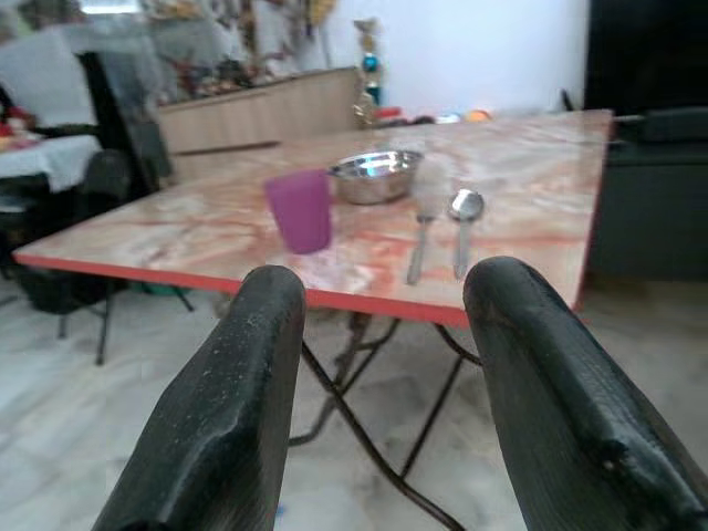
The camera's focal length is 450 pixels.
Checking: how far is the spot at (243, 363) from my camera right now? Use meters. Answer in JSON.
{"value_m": 0.063}
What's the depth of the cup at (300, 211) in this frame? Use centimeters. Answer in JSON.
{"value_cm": 46.9}
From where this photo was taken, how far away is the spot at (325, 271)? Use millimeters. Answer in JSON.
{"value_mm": 446}
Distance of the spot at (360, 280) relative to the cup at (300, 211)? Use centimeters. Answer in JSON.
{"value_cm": 10.7}
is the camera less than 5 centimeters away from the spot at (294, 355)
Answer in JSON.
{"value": false}
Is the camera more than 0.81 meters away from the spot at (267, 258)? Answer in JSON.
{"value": false}
